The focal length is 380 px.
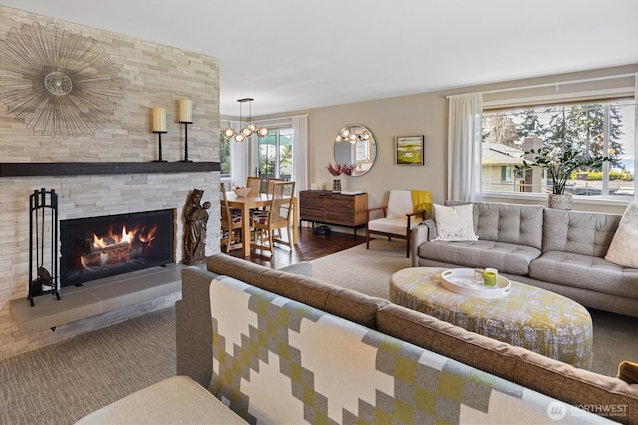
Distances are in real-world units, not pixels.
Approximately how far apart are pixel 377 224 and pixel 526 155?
2230mm

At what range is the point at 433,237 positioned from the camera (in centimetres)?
454

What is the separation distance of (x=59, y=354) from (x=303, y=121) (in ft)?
19.1

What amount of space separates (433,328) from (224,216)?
4772 mm

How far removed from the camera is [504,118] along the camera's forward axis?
208 inches

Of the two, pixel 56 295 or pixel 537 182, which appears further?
pixel 537 182

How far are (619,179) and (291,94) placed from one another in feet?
14.7

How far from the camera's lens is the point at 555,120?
15.9ft

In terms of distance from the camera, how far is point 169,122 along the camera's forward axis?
355 cm

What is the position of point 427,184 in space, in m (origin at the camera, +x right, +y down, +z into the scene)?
(1.70, -0.44, 5.96)

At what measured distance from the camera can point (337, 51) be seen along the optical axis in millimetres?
3703

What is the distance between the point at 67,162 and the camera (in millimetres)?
2889

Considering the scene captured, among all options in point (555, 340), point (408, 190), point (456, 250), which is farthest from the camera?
point (408, 190)

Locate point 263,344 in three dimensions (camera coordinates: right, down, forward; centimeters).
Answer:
(-21, 50, 145)

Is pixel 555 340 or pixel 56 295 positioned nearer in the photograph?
pixel 555 340

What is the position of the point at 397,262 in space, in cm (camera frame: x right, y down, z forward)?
(105, 67, 508)

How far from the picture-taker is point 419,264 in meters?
4.45

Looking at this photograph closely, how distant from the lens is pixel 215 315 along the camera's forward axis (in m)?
1.71

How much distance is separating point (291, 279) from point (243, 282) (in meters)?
0.25

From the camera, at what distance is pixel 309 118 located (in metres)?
7.51

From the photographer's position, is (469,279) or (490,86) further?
(490,86)

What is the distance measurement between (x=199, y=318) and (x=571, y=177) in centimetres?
487

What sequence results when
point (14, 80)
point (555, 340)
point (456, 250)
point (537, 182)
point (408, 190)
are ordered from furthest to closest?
point (408, 190)
point (537, 182)
point (456, 250)
point (14, 80)
point (555, 340)
